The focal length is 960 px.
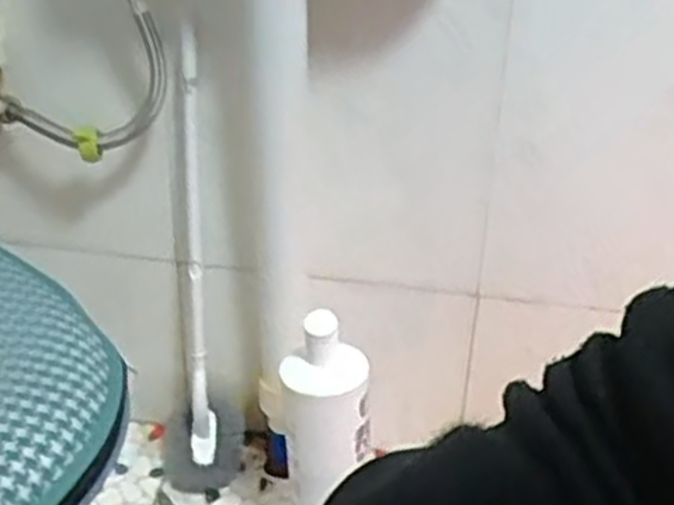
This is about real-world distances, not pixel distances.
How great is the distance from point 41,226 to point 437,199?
1.265ft

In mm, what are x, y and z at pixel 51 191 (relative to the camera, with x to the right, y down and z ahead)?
(-270, -58, 916)

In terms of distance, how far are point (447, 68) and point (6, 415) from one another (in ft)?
1.665

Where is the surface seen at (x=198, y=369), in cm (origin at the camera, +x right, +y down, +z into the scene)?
(-13.9, 11.8, 96.9)

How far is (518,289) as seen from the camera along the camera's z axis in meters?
0.934

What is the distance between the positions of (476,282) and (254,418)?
301mm

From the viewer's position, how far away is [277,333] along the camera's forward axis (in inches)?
36.72

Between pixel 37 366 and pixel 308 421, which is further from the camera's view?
pixel 308 421

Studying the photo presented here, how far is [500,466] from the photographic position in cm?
32.0

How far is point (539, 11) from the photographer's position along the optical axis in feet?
2.716

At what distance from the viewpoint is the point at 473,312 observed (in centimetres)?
94.7

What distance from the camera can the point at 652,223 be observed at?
883 mm

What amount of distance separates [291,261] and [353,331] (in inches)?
3.71

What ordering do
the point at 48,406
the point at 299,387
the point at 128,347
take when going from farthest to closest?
the point at 128,347 > the point at 299,387 > the point at 48,406

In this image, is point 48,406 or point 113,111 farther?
point 113,111

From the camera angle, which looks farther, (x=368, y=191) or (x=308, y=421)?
(x=368, y=191)

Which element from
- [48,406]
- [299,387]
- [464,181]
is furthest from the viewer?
[464,181]

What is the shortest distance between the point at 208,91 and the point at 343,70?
0.123 metres

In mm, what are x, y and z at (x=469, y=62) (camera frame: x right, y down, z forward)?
(117, -168, 846)

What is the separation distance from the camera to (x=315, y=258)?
3.029 ft

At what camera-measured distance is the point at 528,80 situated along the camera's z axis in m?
0.859

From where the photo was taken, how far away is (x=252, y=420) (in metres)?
1.058

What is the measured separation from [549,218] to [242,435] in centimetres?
40.6
